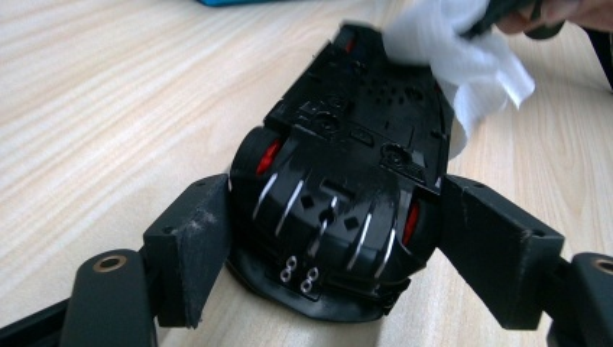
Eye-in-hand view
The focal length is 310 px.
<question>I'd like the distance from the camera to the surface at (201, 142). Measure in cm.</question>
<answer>13.7 cm.</answer>
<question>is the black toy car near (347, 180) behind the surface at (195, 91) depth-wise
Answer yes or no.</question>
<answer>No.</answer>
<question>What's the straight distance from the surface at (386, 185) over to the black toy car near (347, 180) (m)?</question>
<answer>0.011 m.</answer>
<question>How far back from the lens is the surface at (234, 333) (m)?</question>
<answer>0.097 m.</answer>
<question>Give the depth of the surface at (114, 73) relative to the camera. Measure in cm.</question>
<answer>14.8 cm.</answer>
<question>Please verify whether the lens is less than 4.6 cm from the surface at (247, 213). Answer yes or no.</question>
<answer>No.</answer>
